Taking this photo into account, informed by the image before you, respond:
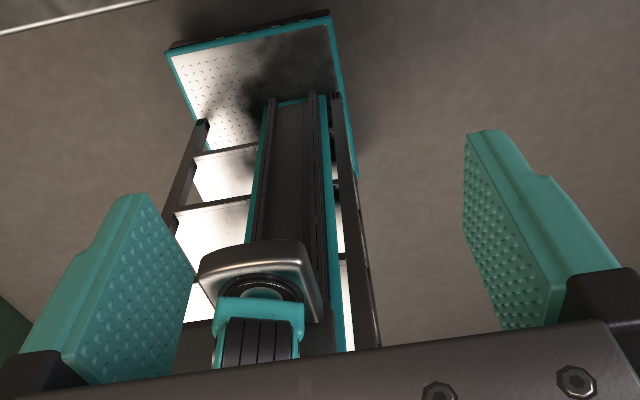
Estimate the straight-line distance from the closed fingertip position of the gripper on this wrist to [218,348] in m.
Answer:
0.48

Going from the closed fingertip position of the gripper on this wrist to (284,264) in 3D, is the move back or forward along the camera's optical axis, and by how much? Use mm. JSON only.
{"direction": "forward", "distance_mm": 491}

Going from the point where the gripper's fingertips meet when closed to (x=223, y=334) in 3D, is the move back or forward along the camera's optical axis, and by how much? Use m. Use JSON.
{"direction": "forward", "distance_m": 0.436}

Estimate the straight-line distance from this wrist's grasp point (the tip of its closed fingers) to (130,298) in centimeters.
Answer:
5.6

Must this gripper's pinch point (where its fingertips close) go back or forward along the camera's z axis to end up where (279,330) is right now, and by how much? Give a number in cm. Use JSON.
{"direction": "forward", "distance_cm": 44.8}

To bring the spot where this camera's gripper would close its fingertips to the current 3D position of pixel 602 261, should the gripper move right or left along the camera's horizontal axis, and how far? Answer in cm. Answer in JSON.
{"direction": "right", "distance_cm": 5.2}

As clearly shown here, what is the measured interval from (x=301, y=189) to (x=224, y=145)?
62.5 centimetres

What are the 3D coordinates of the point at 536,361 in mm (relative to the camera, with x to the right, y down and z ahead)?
(30, 22, 59)

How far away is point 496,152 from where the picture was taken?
10.5 cm

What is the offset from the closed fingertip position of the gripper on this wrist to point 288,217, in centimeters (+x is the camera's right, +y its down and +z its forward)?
(-7.5, 3.9, 91.3)

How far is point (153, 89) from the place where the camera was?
1.62 metres

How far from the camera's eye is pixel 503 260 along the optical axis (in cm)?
9.8

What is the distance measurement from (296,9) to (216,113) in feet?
1.48

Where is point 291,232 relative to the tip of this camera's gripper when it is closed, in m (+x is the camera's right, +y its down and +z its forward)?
(-0.065, 0.073, 0.871)

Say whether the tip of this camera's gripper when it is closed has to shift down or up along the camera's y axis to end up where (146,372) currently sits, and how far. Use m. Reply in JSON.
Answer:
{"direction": "down", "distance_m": 0.040}

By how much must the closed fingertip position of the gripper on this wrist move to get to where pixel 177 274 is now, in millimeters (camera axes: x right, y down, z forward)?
(-42, 20, 1)

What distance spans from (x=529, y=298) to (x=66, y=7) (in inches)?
28.76

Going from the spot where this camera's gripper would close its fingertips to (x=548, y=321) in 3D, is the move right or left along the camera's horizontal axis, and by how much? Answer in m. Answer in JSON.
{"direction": "right", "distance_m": 0.046}

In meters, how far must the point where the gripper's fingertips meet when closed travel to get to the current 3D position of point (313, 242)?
0.79

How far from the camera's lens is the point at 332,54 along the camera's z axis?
140.6 centimetres
